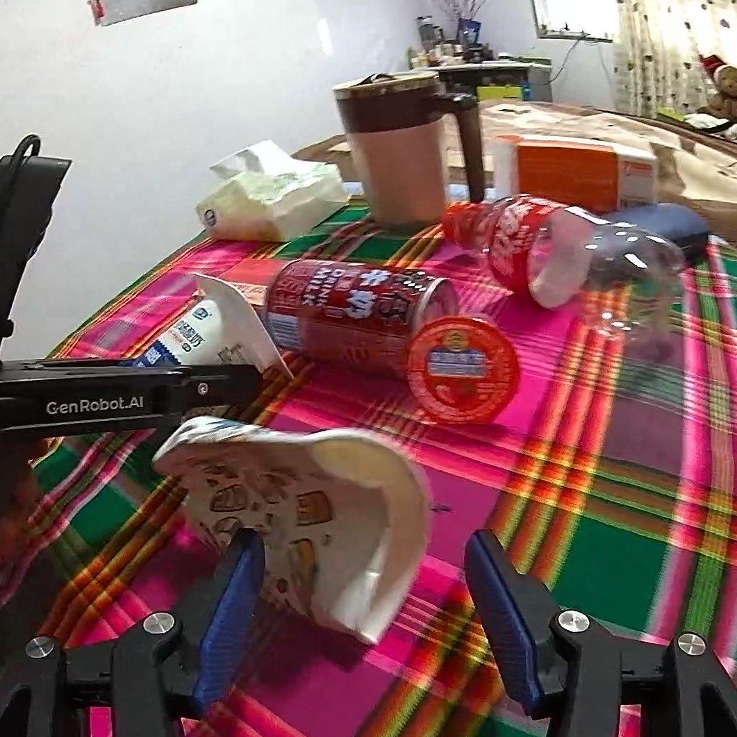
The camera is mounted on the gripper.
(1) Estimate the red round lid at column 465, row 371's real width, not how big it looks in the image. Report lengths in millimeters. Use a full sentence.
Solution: The red round lid at column 465, row 371 is approximately 45 mm in width.
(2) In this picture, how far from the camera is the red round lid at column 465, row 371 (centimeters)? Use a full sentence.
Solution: Looking through the camera, the red round lid at column 465, row 371 is about 16.2 cm away.
